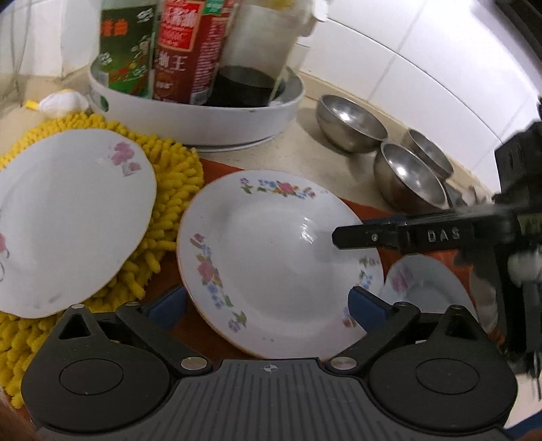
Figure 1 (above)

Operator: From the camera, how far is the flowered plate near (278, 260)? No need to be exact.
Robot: 19 cm
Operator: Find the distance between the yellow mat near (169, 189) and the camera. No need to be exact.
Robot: 19 cm
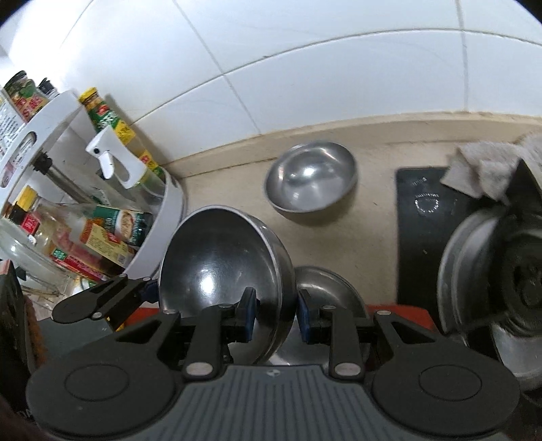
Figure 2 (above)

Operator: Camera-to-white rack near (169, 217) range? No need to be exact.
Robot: 39 cm
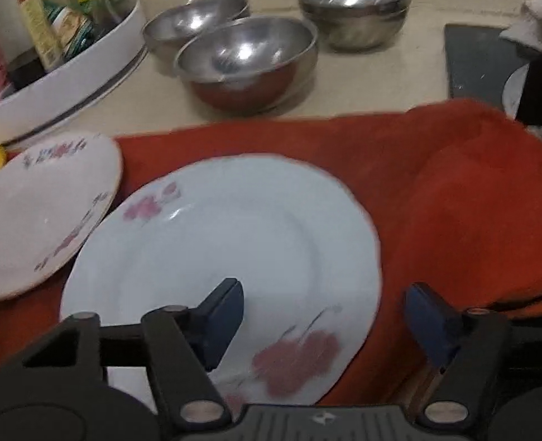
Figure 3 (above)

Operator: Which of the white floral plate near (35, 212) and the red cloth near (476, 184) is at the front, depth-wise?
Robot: The red cloth
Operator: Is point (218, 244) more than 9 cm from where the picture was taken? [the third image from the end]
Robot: Yes
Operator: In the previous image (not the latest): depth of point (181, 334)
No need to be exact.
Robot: 9 cm
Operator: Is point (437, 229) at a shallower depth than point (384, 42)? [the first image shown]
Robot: Yes
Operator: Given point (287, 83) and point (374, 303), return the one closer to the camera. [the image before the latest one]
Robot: Point (374, 303)
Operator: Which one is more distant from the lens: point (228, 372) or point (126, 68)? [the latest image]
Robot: Point (126, 68)
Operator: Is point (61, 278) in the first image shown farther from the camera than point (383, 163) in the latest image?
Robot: No
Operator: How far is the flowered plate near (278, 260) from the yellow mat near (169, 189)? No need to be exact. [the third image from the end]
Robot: 10 cm
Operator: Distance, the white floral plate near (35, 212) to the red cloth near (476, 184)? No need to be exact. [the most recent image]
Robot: 31 cm
